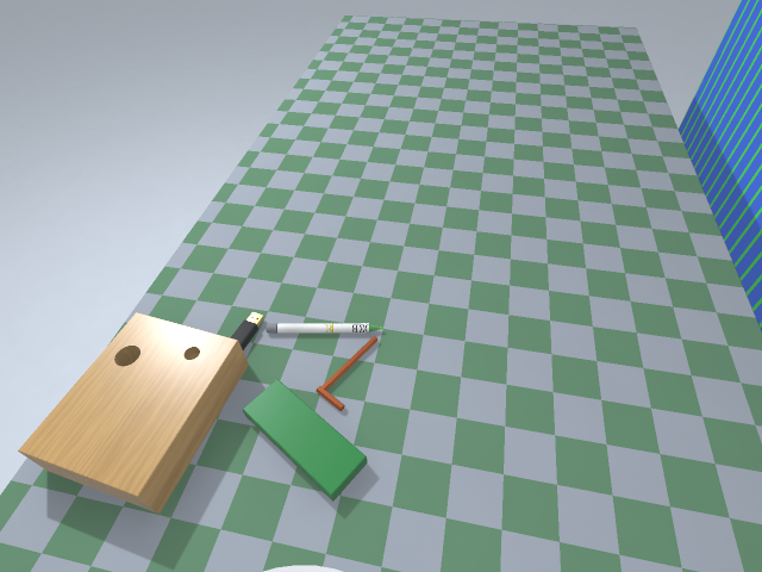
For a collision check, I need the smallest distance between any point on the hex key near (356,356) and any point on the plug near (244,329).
0.08 metres
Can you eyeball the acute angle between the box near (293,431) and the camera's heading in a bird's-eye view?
47 degrees
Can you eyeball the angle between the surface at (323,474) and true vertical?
89 degrees
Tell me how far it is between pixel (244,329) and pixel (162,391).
0.09 metres
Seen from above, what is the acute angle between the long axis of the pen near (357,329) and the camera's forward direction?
87 degrees
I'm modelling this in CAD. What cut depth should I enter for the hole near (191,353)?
0.01 metres
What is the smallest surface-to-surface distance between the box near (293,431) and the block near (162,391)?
0.02 metres
